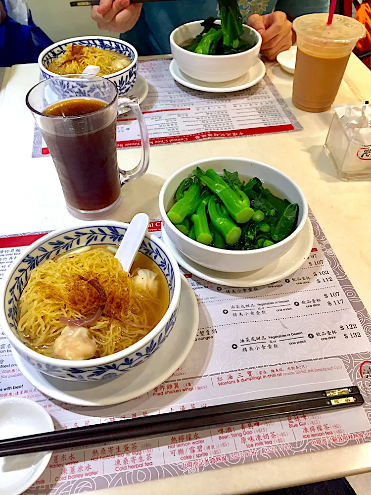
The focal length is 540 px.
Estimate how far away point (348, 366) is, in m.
0.468
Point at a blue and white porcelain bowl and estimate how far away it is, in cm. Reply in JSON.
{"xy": [97, 42], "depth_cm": 75.9}
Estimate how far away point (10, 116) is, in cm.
73.2
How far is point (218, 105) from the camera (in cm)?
76.2
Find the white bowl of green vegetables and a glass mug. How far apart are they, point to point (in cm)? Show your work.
White bowl of green vegetables: pixel (233, 213), depth ≈ 52.9 cm
Glass mug: pixel (86, 140), depth ≈ 52.5 cm
Gap in the image plane ≈ 16.0 cm
Depth gap = 52.9 − 52.5 = 0.4 cm
Distance = √(gap in the image plane² + depth gap²) = √(16.0² + 0.4²) = 16.0 cm
